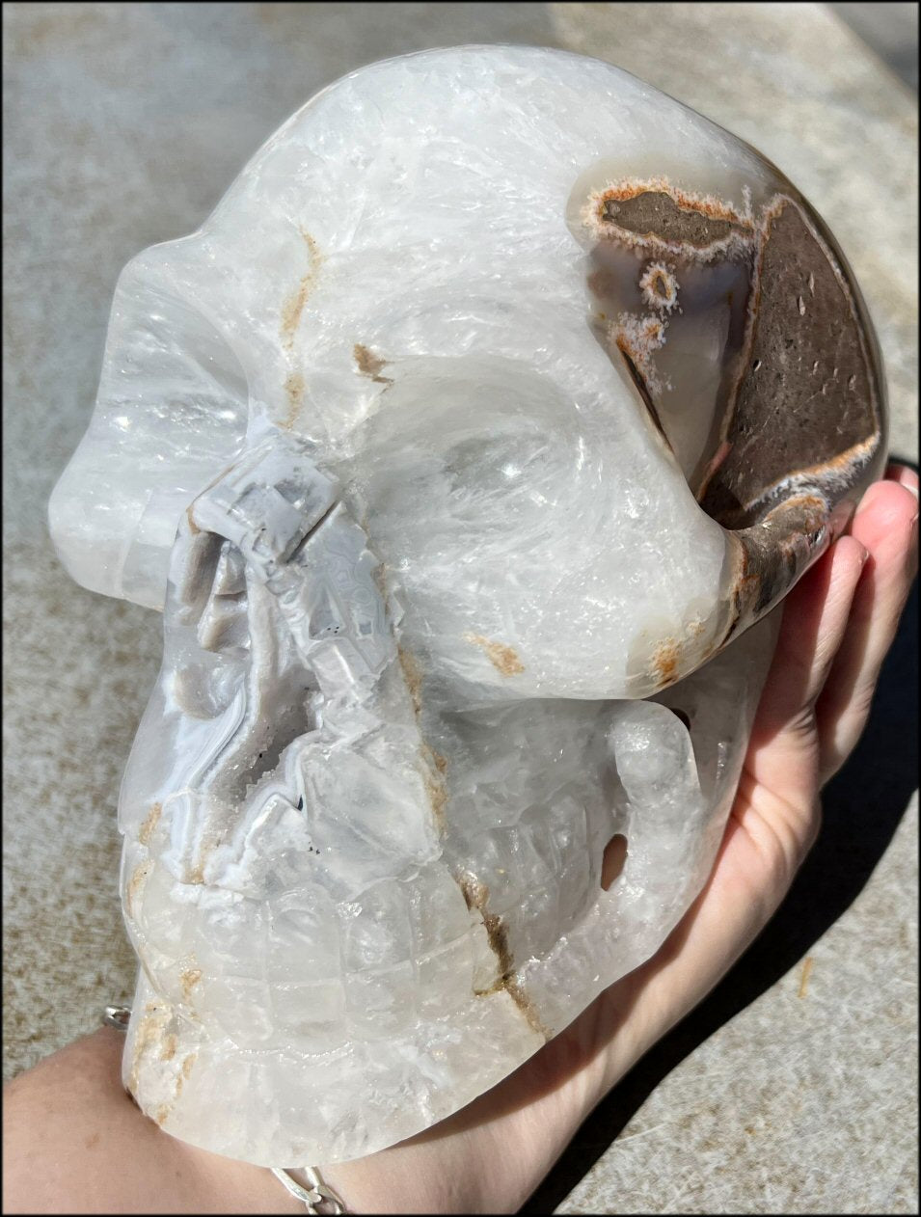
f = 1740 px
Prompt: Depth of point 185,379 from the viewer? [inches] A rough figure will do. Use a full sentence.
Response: The estimated depth of point 185,379 from the camera is 12 inches.

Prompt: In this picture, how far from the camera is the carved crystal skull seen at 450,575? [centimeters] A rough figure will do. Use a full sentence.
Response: In this image, the depth of the carved crystal skull seen at 450,575 is roughly 29 centimeters.

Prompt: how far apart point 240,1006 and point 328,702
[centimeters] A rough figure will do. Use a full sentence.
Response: Measured in 3D, the distance from point 240,1006 to point 328,702 is 5 centimeters.

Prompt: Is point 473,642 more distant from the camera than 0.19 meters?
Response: yes

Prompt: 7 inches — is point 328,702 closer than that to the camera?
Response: no

